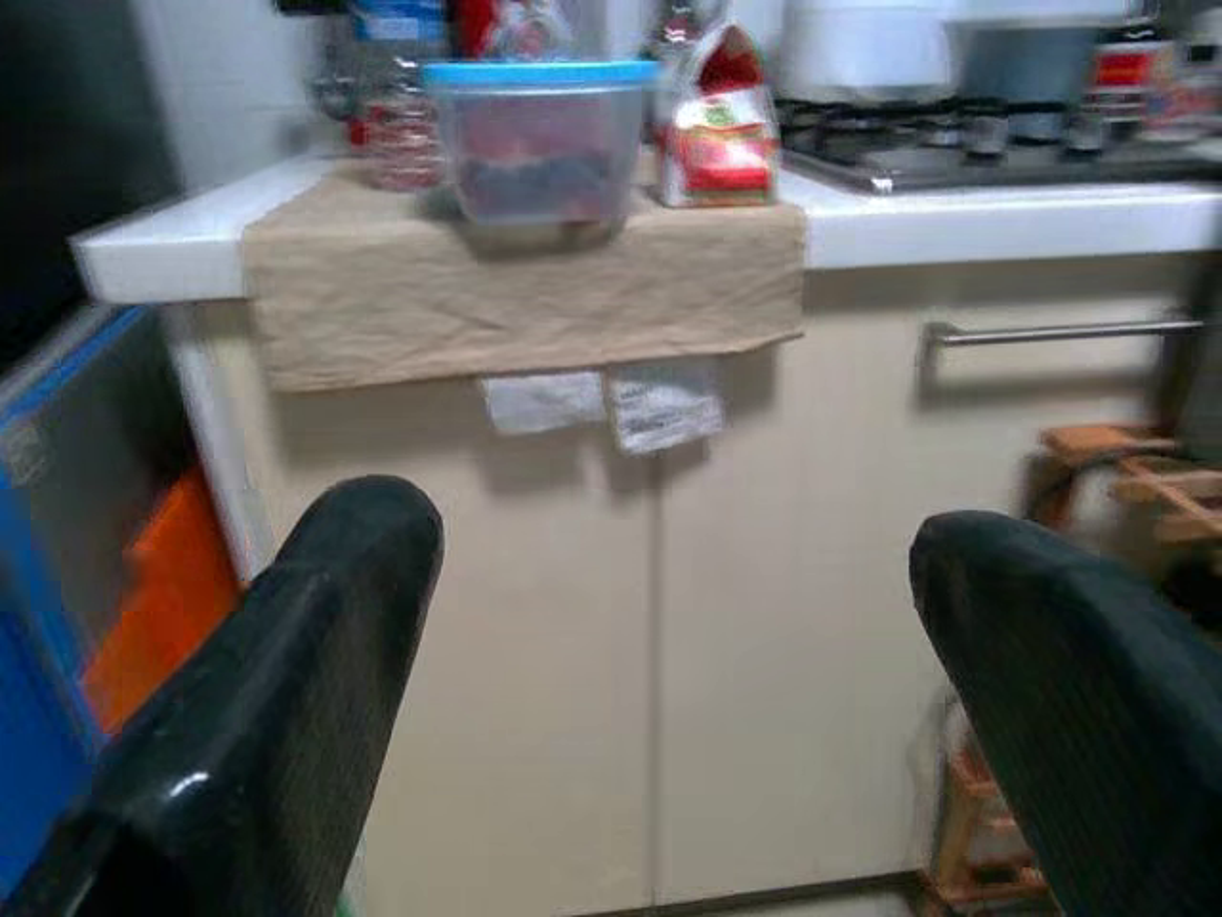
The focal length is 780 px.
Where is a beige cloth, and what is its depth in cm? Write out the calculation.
Position in the image: (526, 279)
Endpoints: (246, 292), (802, 244)
Size in the image = sqrt((802 - 246)^2 + (292 - 244)^2) = 558 px
Actual size ≈ 34.3 cm
Distance from the camera = focal length * actual size / size in the image = 780 * 34.3 / 558 = 47.9 cm
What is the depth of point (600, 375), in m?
0.513
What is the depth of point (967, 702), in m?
0.093
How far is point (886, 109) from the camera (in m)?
0.805
